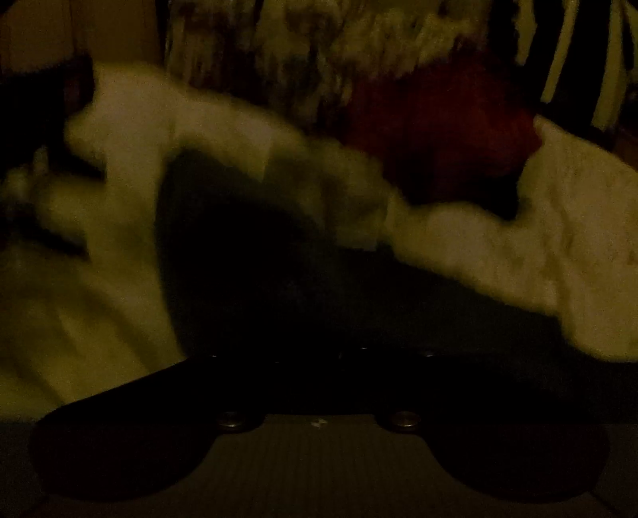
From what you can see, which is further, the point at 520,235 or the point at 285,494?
the point at 520,235

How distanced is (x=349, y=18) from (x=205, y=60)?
0.667 feet

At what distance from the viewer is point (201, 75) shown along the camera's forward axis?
0.295 meters

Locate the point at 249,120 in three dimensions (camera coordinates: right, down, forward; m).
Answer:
(-0.075, -0.147, 0.285)

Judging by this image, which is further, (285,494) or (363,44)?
(363,44)

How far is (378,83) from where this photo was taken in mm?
326

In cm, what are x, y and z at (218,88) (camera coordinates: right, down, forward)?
(-12.6, -21.2, 31.0)

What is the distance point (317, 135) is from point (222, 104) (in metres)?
0.119

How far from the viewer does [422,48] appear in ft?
1.027

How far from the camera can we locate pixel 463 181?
322 millimetres

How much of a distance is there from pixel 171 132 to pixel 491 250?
340 mm

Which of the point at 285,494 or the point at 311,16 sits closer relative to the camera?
the point at 285,494

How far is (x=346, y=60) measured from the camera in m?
0.310

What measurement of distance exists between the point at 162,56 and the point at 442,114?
0.374 meters

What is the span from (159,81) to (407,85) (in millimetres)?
303

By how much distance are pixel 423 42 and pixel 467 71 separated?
0.073m

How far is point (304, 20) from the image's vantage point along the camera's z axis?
0.263 metres

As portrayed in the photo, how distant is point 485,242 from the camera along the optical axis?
0.975 ft

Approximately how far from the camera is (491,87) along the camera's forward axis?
0.310 meters

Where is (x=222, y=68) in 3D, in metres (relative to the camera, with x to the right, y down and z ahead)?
(-0.120, -0.235, 0.297)

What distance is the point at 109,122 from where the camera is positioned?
187mm
